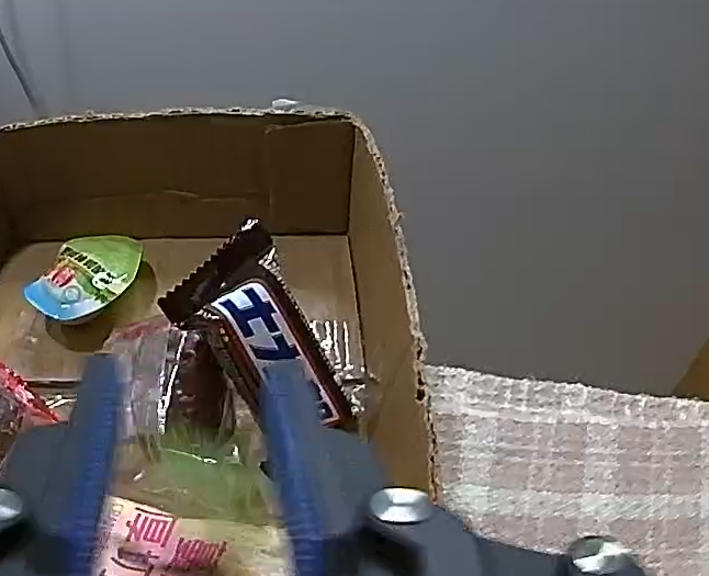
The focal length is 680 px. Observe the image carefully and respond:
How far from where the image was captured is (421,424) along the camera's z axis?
6.51 inches

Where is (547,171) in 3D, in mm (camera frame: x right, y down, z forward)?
(187, -104, 624)

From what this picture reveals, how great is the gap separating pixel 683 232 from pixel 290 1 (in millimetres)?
454

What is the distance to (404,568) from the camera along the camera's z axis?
7.6 centimetres

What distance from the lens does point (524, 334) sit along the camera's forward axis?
2.613 feet

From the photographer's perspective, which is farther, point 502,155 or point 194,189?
point 502,155

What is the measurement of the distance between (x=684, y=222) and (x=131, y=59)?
58.4 cm

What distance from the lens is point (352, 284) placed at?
266 mm

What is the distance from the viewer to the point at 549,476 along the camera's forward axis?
219 mm

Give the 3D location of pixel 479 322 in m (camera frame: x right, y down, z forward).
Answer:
(0.148, 0.041, 0.793)

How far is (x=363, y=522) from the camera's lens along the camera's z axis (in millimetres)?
82

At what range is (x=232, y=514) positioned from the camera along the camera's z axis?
16.5 cm

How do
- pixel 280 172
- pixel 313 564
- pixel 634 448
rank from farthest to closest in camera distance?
pixel 280 172
pixel 634 448
pixel 313 564

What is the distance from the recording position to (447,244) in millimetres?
712

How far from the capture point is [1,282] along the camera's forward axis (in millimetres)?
256

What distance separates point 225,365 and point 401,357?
52mm

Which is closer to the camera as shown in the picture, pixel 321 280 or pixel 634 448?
pixel 634 448

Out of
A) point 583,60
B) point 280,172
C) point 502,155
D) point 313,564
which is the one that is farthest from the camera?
point 502,155

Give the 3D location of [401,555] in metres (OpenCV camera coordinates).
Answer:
(0.007, 0.032, 0.077)

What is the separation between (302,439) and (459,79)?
0.519 meters

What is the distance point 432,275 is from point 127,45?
1.329 ft

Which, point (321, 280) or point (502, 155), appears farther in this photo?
point (502, 155)

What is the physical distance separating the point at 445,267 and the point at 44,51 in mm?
487
